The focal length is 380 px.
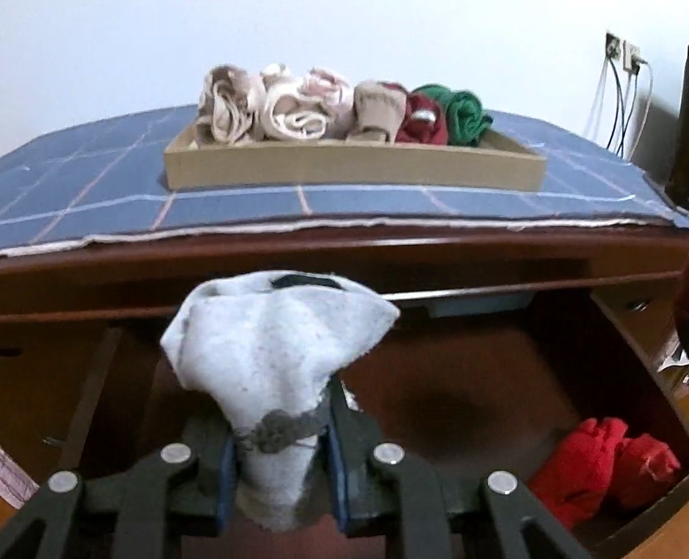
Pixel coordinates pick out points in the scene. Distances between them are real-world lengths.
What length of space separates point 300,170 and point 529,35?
0.78m

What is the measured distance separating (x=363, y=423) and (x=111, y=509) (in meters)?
0.06

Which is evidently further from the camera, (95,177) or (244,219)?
(95,177)

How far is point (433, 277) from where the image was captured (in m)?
0.23

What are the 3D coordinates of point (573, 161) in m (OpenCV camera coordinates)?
(0.315, -0.155, 0.419)

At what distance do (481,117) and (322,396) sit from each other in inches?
14.22

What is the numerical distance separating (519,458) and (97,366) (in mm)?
310

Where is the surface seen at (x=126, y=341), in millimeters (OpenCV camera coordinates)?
(-150, 44, 227)

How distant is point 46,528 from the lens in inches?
1.58

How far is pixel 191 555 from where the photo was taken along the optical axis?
16.8 cm

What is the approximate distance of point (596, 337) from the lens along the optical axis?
0.929ft

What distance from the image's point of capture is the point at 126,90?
22.56 inches

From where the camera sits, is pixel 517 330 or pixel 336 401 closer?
pixel 336 401

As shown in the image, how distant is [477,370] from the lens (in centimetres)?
32.0

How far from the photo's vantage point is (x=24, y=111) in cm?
51.9

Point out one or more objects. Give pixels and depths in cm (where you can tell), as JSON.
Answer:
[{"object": "rolled grey-white garment", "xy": [275, 354], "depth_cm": 9.8}, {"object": "cardboard tray", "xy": [355, 167], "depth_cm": 25.8}, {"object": "blue checked cloth", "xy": [48, 200], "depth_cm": 24.0}, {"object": "open wooden drawer", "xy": [662, 397]}]

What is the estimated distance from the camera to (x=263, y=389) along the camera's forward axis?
0.09m
